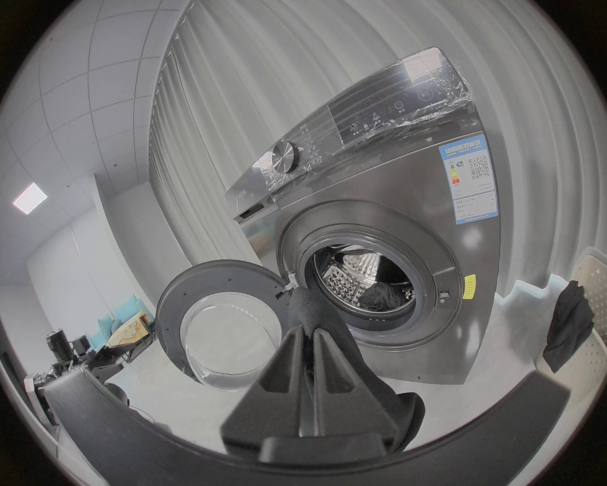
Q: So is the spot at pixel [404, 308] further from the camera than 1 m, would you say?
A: no
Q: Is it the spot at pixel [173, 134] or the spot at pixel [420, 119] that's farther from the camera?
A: the spot at pixel [173, 134]
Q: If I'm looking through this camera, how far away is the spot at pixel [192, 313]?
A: 0.372 m
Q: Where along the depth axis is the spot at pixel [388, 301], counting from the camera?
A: 0.489 m
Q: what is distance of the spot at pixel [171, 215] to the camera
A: 2.632 m
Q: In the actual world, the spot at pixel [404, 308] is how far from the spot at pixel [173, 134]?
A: 2.335 m
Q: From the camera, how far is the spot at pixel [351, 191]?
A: 0.253 m
